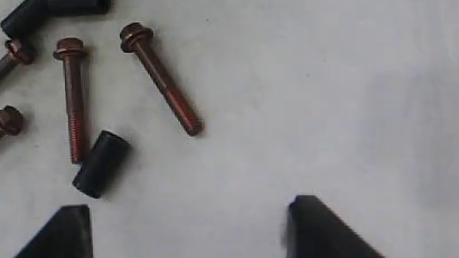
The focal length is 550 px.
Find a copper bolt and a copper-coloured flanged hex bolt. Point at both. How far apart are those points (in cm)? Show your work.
Copper bolt: at (69, 52), depth ≈ 32.0 cm
Copper-coloured flanged hex bolt: at (7, 119), depth ≈ 32.1 cm
Difference in the image plane ≈ 5.3 cm
Depth difference = 32.1 - 32.0 = 0.1 cm
Straight-line distance = sqrt(difference in the image plane^2 + depth difference^2) = sqrt(5.3^2 + 0.1^2) = 5.3 cm
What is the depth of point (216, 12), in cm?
30.6
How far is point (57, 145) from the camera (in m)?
0.321
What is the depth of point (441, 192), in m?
0.247
